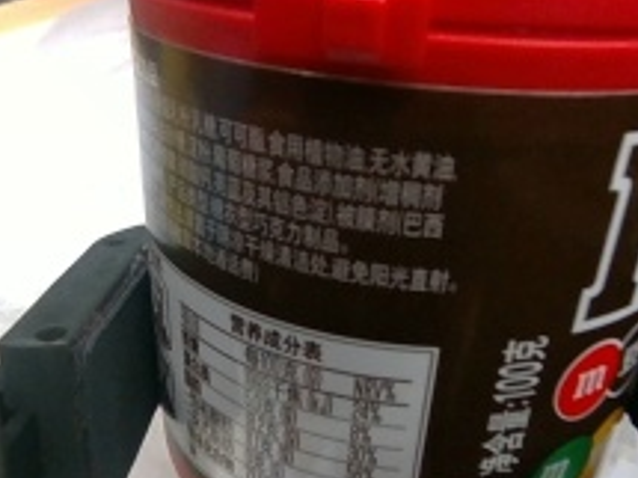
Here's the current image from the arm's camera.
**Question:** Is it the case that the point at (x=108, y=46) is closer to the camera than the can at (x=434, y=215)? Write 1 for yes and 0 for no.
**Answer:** 0

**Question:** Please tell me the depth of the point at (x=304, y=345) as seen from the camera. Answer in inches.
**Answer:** 2.4in

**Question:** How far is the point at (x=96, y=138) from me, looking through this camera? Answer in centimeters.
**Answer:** 35.4cm

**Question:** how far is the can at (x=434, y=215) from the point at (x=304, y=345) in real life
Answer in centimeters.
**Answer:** 1.8cm

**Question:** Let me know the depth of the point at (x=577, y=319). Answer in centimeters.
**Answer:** 6.1cm

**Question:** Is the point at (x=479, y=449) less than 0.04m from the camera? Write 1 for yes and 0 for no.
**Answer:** 0

